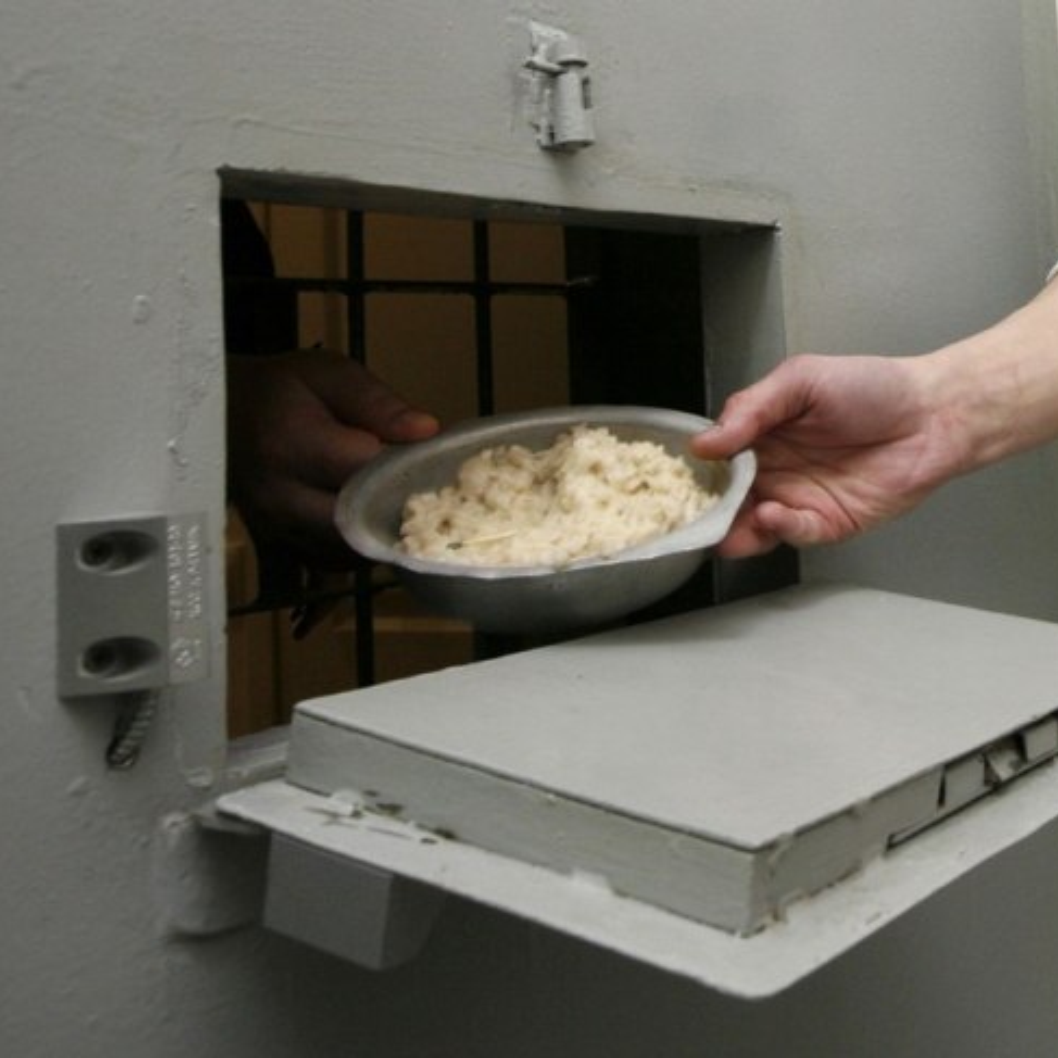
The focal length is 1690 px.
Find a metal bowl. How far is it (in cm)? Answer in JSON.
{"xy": [537, 583], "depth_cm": 70.3}
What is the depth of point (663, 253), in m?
0.983
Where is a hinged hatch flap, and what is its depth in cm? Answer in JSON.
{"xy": [726, 759], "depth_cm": 61.2}
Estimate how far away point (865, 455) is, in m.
0.855
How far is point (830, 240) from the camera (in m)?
0.900
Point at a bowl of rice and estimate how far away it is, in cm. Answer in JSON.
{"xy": [546, 513], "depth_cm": 77.5}
